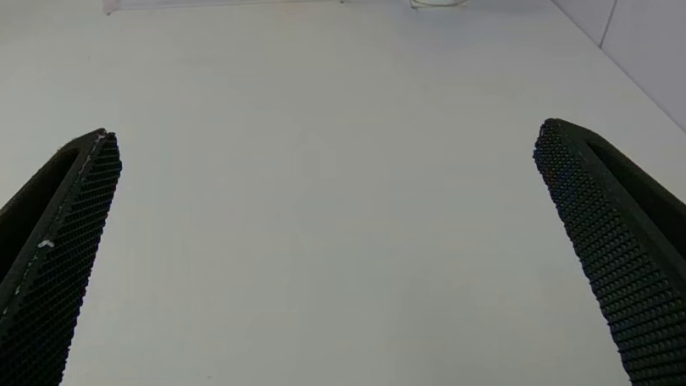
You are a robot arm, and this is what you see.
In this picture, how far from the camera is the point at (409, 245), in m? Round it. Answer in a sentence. The camera sees the point at (409, 245) at a depth of 0.30m.
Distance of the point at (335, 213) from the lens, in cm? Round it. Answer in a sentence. From where the picture was taken, the point at (335, 213) is about 31cm away.
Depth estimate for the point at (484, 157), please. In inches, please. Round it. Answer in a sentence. Relative to the camera, the point at (484, 157) sits at a depth of 14in.
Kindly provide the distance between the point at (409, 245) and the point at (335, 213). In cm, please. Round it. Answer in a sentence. The 3D distance between the point at (409, 245) and the point at (335, 213) comes to 4cm.
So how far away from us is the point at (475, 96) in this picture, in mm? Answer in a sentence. The z-distance from the camera to the point at (475, 96) is 407mm.
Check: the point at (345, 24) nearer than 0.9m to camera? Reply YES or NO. YES
